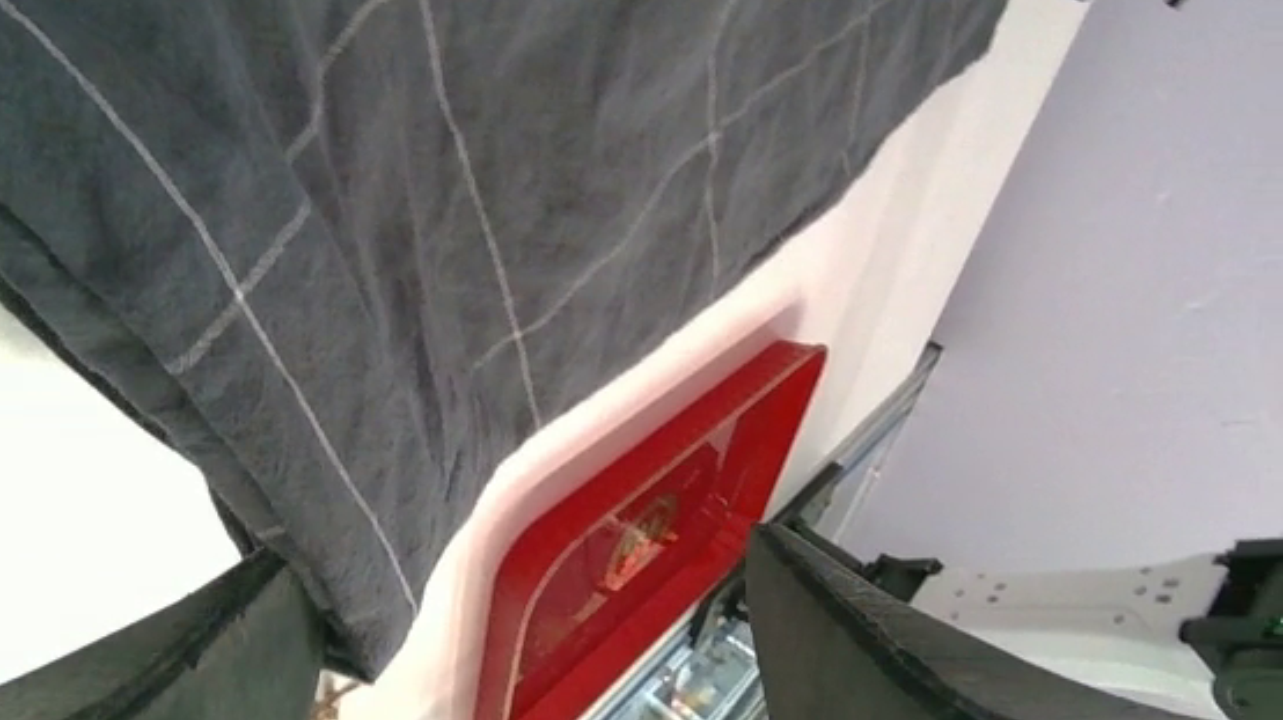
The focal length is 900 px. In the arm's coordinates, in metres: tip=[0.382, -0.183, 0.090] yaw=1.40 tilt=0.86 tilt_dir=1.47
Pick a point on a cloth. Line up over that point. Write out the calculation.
Cloth: at (348, 163)
Spot straight below the gripper: (262, 349)
Error right in the picture ~ 0.025 m
Error up in the picture ~ 0.034 m
Picture right, in the arm's axes = (cos(yaw), sin(yaw)) = (cos(1.40), sin(1.40)) = (0.170, 0.985)
Picture up, in the arm's axes = (-sin(yaw), cos(yaw)) = (-0.985, 0.170)
Move = error right * picture right + error up * picture up = 0.025 * (0.170, 0.985) + 0.034 * (-0.985, 0.170) = (-0.029, 0.030) m
Goal = tip + move = (0.382, -0.183) + (-0.029, 0.030) = (0.353, -0.153) m
Length of the move = sqrt((-0.029)**2 + 0.030**2) = 0.042 m
Already lined up (within 0.02 m)? 0.042 >= 0.02, so no
